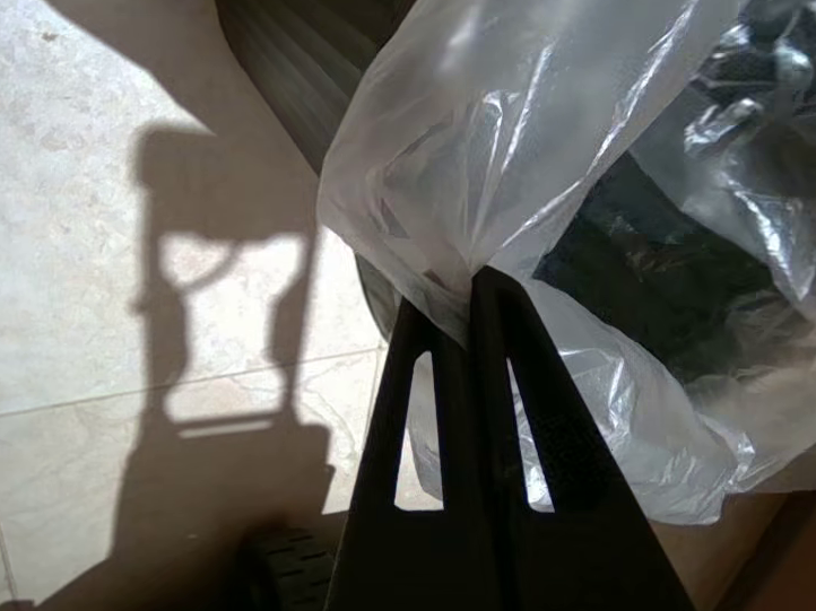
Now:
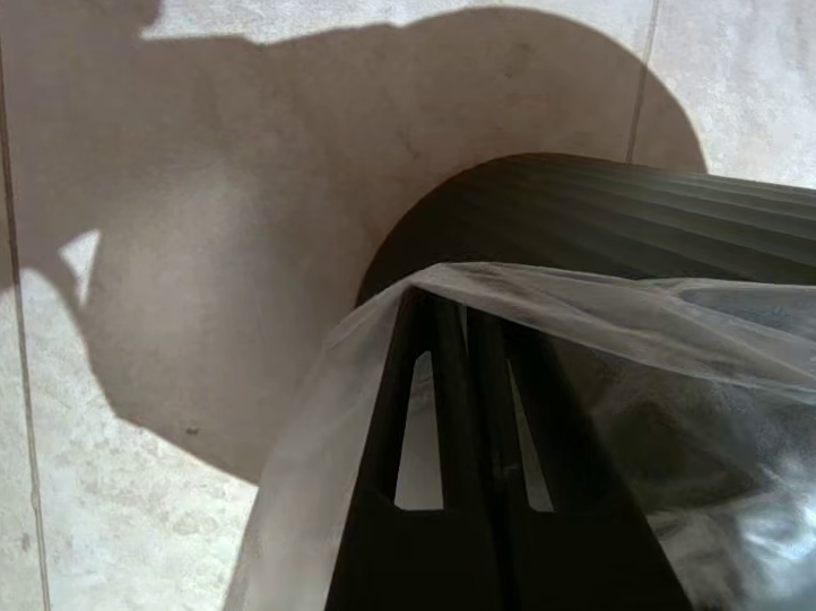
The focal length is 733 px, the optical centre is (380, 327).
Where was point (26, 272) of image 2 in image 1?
out of view
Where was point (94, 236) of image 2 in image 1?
out of view
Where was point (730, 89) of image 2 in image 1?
out of view
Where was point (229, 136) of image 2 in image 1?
out of view
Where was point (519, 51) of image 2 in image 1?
out of view
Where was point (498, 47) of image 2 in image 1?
out of view
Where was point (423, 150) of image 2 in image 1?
out of view
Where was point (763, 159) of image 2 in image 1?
out of view
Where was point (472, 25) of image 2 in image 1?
out of view
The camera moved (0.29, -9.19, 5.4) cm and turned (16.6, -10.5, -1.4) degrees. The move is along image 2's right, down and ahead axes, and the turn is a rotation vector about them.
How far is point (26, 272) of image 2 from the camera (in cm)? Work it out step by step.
Match in image 1: out of view, so can't triangulate
Estimated depth ≈ 34.1 cm
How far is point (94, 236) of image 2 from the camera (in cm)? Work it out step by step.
Match in image 1: out of view, so can't triangulate
Estimated depth ≈ 34.5 cm
